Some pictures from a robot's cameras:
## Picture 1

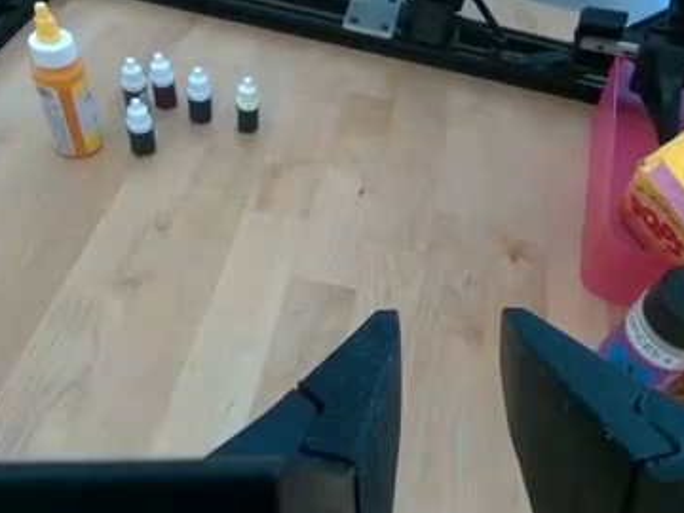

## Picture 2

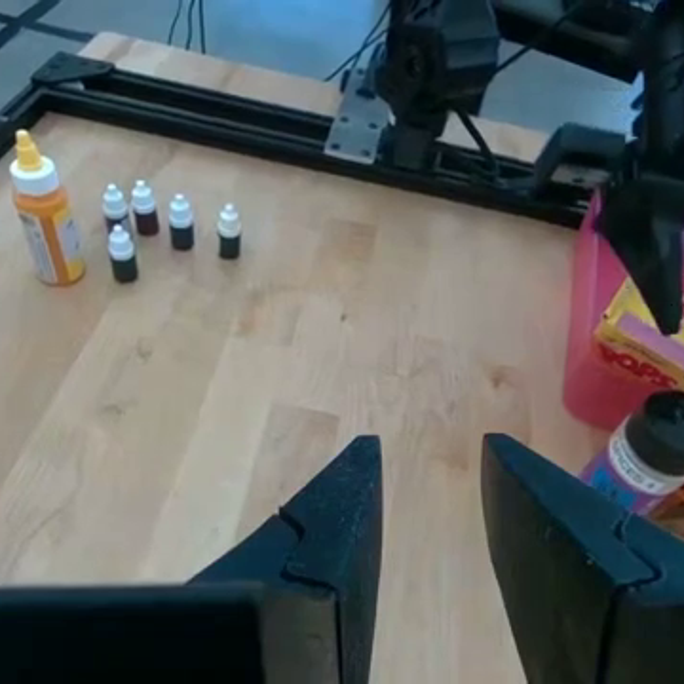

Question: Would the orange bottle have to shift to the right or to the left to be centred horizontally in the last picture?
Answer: Right.

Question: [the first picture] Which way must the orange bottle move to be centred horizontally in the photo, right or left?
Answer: Right.

